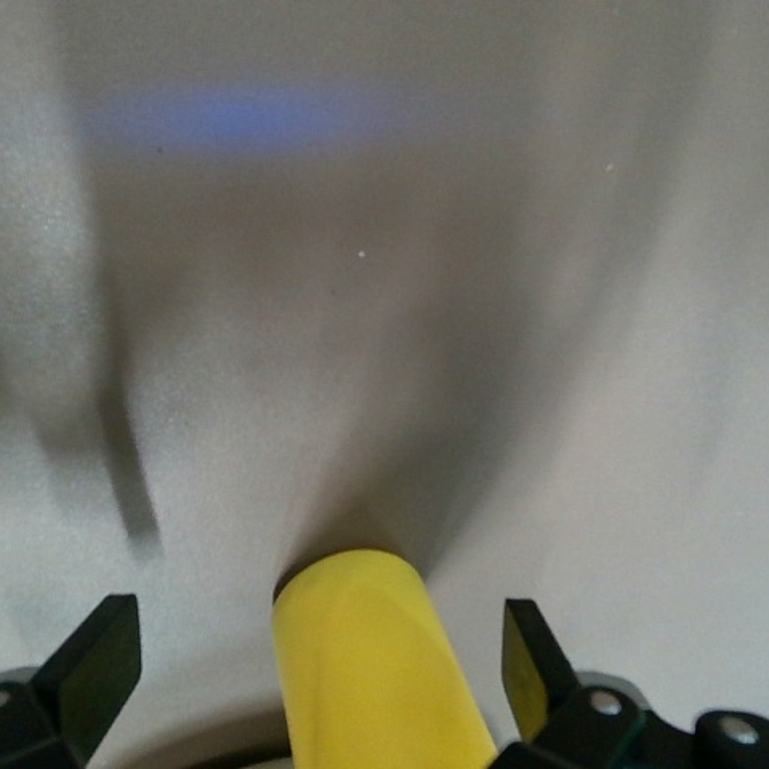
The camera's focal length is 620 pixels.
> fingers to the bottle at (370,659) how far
2.4 centimetres
